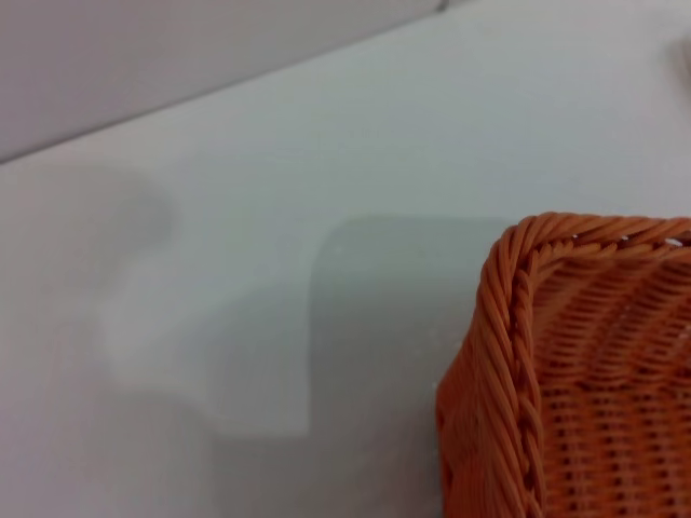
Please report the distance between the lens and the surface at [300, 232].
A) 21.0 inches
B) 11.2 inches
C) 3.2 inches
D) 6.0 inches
B
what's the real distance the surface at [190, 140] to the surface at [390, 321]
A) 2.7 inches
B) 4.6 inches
B
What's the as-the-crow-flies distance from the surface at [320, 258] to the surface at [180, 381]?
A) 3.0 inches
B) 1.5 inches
A
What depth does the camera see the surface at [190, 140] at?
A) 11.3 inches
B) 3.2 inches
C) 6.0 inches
A
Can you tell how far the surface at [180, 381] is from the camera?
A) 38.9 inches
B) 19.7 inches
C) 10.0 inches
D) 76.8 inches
C
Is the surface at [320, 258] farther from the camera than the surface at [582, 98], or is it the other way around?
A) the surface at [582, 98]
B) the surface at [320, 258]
A
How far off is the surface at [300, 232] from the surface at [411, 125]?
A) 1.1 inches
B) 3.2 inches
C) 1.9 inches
B
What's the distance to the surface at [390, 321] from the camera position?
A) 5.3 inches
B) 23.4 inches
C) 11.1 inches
C
